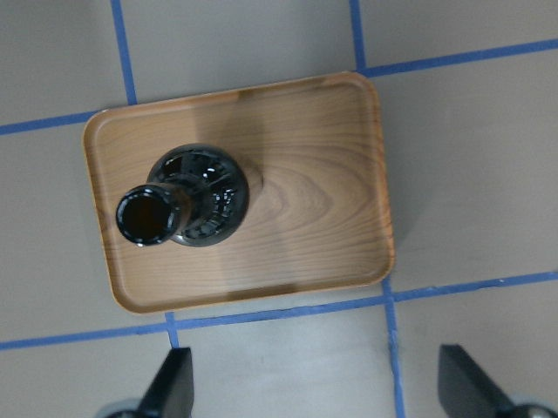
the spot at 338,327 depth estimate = 45 cm
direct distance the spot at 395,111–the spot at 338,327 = 24 cm
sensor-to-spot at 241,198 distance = 28 cm
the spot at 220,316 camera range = 45 cm
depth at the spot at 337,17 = 41 cm
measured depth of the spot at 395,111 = 42 cm
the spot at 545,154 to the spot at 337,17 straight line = 26 cm
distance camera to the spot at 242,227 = 44 cm
